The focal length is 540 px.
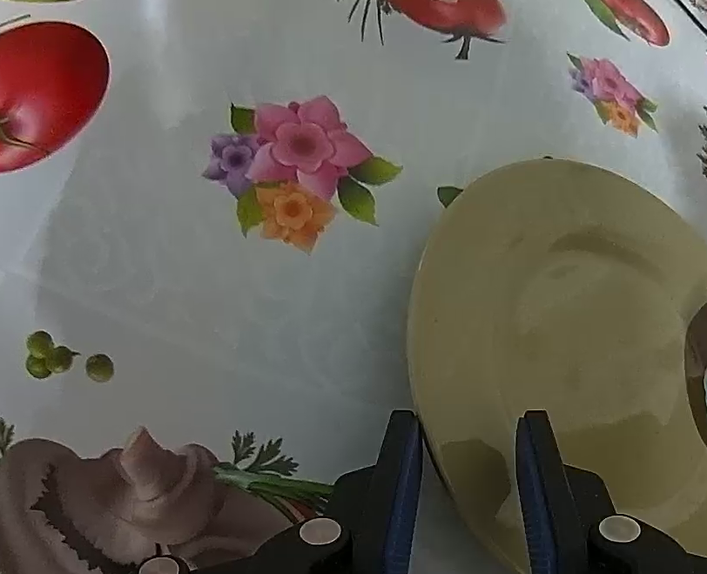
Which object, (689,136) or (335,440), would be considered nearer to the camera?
(335,440)

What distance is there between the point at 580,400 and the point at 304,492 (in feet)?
0.28

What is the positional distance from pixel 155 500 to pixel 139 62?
0.448ft

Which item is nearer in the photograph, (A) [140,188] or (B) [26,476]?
(B) [26,476]

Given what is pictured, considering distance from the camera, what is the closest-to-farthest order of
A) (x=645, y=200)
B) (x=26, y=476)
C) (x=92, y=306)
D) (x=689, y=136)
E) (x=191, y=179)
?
(x=26, y=476), (x=92, y=306), (x=191, y=179), (x=645, y=200), (x=689, y=136)

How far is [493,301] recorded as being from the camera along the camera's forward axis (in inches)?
5.90

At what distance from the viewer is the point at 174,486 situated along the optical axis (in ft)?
0.39

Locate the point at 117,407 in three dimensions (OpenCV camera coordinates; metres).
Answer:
(-0.060, 0.029, 0.124)

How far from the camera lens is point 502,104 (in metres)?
0.20

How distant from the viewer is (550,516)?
0.254 feet

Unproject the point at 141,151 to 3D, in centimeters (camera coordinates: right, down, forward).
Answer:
(-6.6, -4.0, 15.2)

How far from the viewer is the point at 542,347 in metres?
0.15

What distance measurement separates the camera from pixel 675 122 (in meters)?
0.24

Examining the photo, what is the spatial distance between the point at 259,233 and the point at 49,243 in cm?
6.3

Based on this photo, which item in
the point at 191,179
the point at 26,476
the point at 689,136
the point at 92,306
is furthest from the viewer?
the point at 689,136

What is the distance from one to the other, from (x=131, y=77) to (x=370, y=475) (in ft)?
0.47

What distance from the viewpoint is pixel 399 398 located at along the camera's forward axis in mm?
144

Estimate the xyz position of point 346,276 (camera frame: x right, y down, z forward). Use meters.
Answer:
(-0.002, -0.003, 0.154)

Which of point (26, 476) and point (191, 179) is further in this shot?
point (191, 179)

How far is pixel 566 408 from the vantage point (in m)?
0.15

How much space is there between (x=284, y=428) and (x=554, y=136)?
15.7 centimetres

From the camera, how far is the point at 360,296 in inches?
6.02
